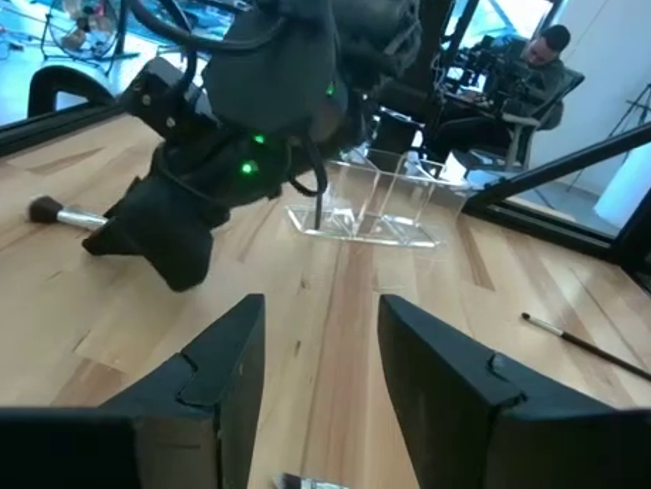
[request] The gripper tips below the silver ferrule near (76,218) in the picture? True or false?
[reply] True
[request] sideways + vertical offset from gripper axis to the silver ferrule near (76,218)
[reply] Left 17.5cm, down 5.4cm
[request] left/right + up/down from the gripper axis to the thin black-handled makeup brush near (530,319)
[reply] Right 22.7cm, down 16.8cm
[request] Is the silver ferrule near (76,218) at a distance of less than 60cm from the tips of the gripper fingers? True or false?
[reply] True
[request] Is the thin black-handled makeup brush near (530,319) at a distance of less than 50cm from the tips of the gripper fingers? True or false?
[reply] True
